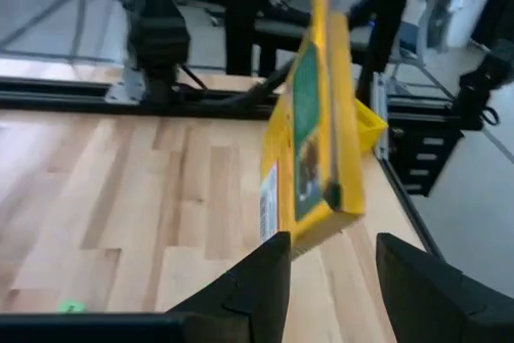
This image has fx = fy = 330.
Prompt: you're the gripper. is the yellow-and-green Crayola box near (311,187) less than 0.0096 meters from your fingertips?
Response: No

